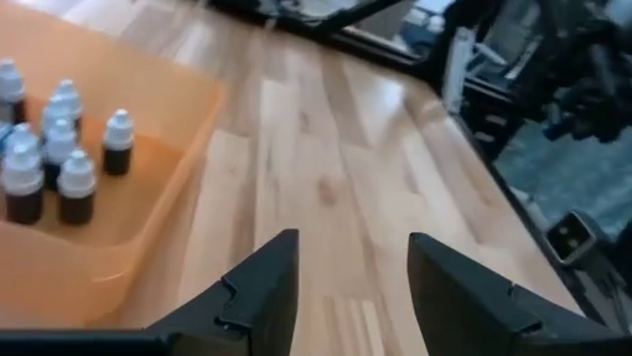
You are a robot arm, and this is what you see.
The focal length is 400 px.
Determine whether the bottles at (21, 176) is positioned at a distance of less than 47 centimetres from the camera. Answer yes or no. Yes.
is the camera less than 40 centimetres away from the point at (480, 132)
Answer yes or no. No.
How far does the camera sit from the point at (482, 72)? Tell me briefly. About 75.9 centimetres.
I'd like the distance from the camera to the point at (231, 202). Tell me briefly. Depth: 30.7 centimetres.
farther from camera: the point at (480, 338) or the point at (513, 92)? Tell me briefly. The point at (513, 92) sits farther back.
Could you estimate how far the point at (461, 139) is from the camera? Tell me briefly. Its depth is about 58.4 centimetres.
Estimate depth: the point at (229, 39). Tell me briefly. Somewhere near 53.9 centimetres.
